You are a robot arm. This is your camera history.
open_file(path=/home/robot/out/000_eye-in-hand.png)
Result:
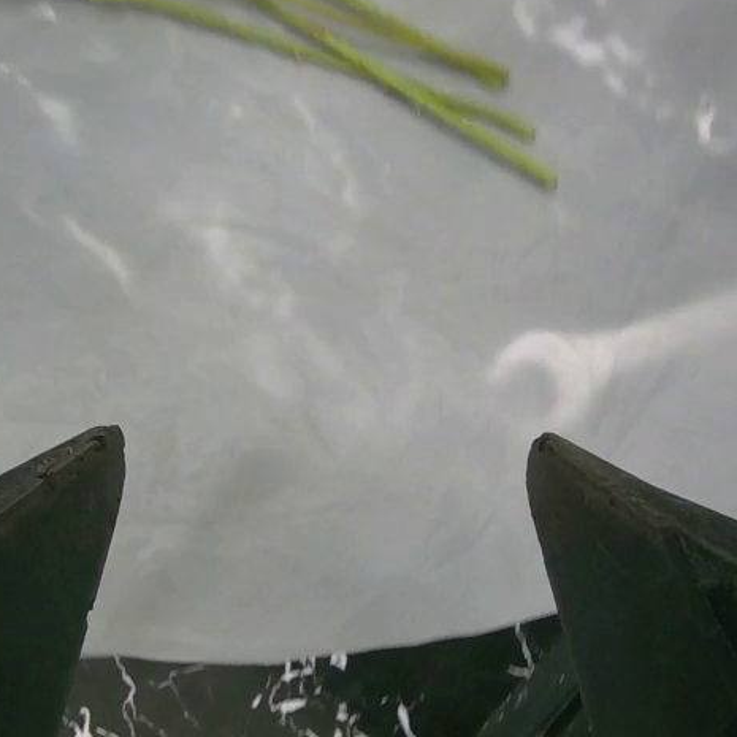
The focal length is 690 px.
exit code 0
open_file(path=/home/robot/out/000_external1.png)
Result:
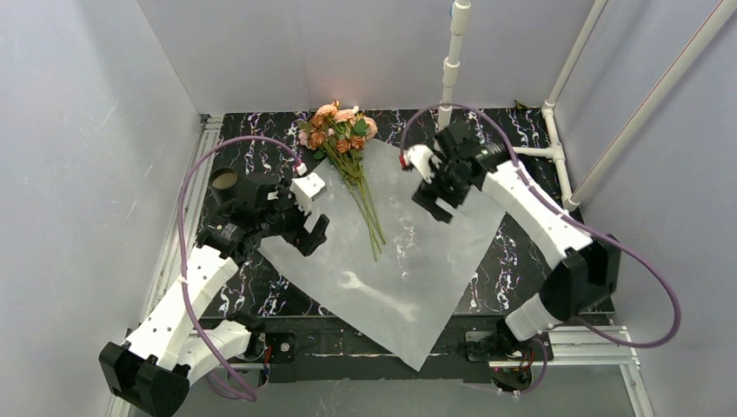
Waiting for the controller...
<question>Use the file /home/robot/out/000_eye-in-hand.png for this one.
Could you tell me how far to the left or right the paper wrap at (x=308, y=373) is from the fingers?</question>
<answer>Left 1cm.</answer>
